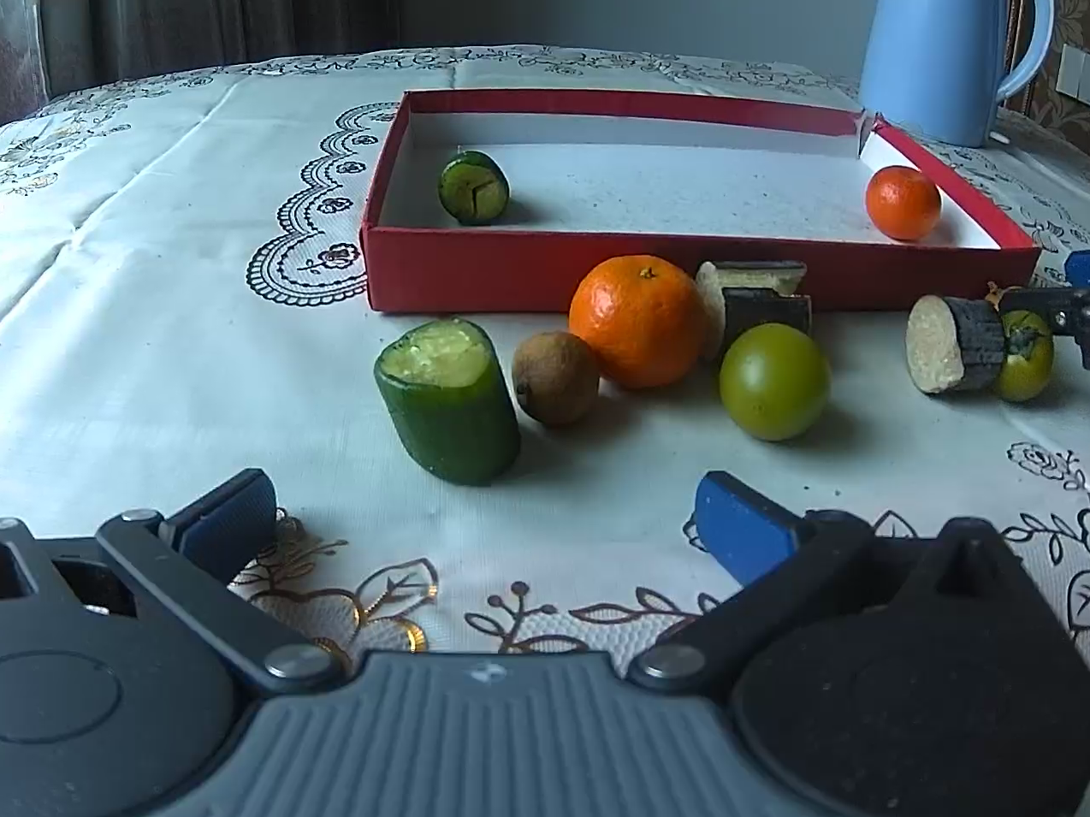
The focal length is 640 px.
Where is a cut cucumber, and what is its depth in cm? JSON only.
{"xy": [441, 381], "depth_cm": 15.1}
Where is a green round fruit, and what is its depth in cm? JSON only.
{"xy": [773, 377], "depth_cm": 16.2}
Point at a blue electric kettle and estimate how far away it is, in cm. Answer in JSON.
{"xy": [934, 76], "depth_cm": 45.7}
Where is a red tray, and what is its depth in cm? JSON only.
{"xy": [687, 180], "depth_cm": 33.1}
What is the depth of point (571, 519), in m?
0.153
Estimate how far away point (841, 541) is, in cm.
8.3
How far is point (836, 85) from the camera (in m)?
0.598
